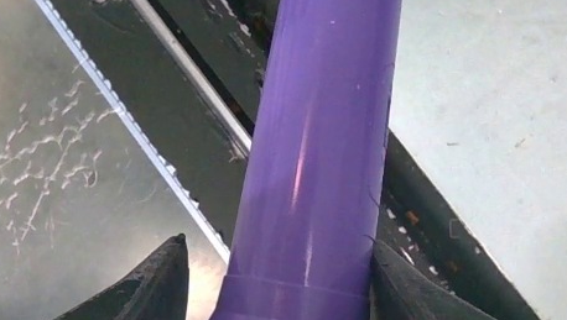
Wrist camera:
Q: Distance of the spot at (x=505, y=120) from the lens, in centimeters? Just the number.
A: 32.7
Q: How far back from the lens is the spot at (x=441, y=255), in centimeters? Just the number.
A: 35.1
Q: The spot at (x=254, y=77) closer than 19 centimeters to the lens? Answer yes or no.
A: no
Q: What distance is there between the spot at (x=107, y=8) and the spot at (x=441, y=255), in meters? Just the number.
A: 0.312
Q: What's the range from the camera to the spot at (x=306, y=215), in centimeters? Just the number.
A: 11.6
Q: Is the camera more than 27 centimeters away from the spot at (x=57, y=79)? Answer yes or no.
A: yes
